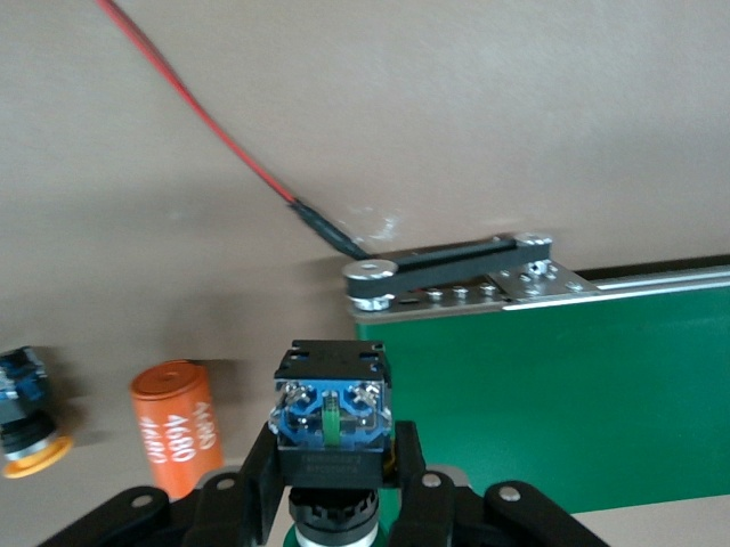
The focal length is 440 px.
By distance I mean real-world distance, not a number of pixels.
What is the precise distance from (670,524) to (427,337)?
0.35 meters

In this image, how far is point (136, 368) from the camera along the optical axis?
12.15 inches

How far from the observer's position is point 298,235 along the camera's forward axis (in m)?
0.28

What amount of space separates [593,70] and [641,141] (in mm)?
57

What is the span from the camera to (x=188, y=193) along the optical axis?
270 mm

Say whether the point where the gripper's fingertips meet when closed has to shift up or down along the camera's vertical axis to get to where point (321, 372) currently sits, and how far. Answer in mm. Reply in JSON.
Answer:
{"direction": "up", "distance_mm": 34}

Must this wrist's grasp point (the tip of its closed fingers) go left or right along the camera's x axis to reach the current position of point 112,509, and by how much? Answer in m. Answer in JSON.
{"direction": "left", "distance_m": 0.051}

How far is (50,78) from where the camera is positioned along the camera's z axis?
24.4 cm

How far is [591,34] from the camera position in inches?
10.08

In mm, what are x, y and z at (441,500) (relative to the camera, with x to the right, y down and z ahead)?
(18, 54, 107)

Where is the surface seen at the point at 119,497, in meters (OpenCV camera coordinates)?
(-0.062, 0.055, 0.109)

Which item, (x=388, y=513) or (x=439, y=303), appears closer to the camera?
(x=439, y=303)

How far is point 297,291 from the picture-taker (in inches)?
11.66

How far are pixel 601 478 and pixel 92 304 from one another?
34.7 centimetres

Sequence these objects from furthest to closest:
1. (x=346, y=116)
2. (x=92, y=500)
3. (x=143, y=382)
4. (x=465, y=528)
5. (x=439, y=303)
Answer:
1. (x=92, y=500)
2. (x=143, y=382)
3. (x=346, y=116)
4. (x=439, y=303)
5. (x=465, y=528)

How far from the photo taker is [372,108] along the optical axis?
0.26 meters

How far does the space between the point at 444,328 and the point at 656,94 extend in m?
0.20

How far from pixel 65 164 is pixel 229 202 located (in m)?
0.10

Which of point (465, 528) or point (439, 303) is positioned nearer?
point (465, 528)

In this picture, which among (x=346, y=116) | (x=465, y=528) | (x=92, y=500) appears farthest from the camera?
(x=92, y=500)

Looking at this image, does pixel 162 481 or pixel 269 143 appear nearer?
pixel 269 143

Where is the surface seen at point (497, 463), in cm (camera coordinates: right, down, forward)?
(7.9, 11.2, 26.7)

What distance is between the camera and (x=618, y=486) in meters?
0.28

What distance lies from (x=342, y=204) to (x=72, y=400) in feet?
0.79

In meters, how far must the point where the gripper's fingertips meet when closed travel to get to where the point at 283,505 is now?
0.23

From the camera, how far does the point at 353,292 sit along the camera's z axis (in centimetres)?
23.1

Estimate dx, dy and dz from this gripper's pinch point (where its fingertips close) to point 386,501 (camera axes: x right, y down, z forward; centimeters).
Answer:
(2.1, 7.7, 11.0)
